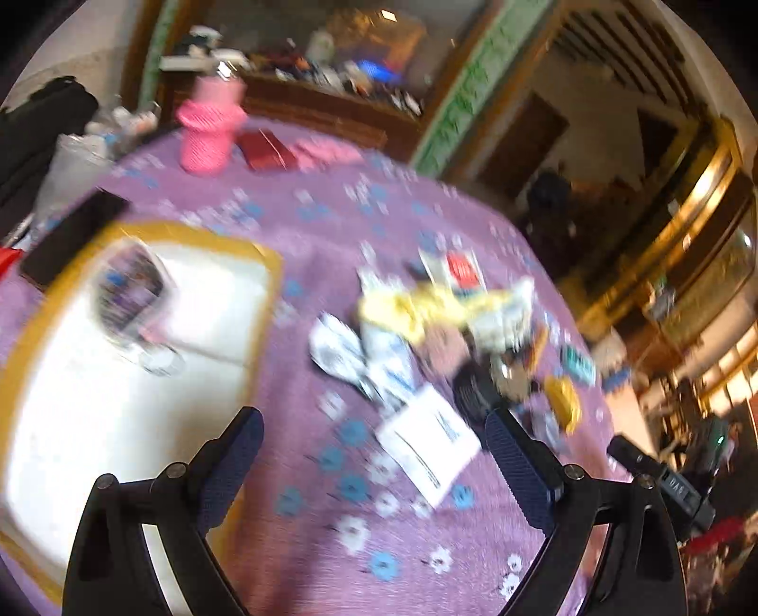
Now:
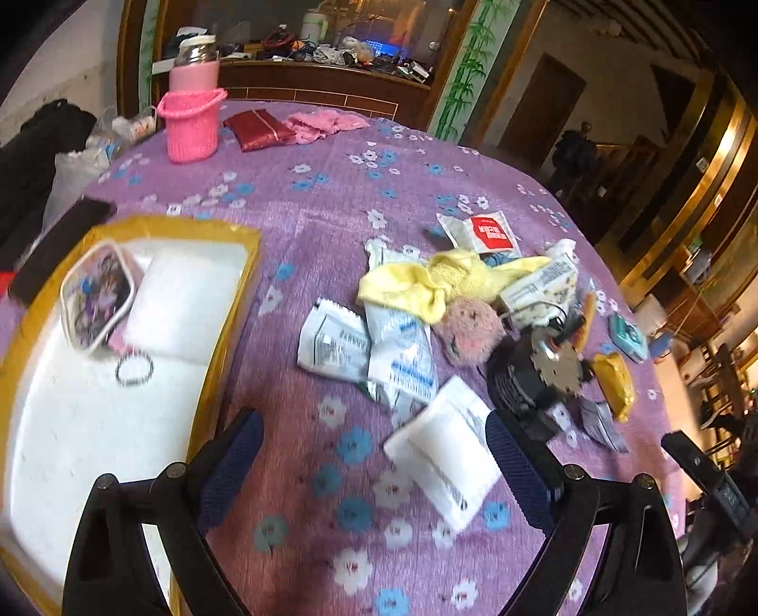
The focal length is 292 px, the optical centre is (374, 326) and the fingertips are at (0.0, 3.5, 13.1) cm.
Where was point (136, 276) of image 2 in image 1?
[171, 278]
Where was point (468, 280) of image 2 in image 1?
[441, 309]
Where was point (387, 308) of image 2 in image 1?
[378, 326]
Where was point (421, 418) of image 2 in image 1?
[404, 414]
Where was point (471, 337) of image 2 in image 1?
[442, 354]
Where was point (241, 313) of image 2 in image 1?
[268, 321]
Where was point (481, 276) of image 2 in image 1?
[452, 306]
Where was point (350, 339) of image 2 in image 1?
[348, 349]
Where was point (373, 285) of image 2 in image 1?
[367, 307]
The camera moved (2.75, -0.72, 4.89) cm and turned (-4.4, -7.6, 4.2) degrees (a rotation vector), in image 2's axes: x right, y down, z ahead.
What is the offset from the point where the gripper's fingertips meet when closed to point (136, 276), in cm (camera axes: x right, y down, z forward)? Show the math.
In image 1: (171, 278)
Lens distortion: too large to triangulate
Estimated depth ≈ 14.5 cm
Right of the camera ≈ -16.0 cm
Down from the camera ≈ -3.4 cm
Offset = (right, down, depth) − fingertips = (-16.0, -3.4, 14.5) − (0.0, 3.5, 13.1) = (-16.0, -6.9, 1.4) cm
Between the fingers? no
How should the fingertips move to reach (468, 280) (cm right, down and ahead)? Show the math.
In image 1: (441, 309)
Lens distortion: too large to triangulate
Estimated depth ≈ 21.8 cm
Right of the camera ≈ 7.3 cm
Down from the camera ≈ -3.6 cm
Offset = (right, down, depth) − fingertips = (7.3, -3.6, 21.8) − (0.0, 3.5, 13.1) = (7.3, -7.1, 8.7) cm
Between the fingers? no
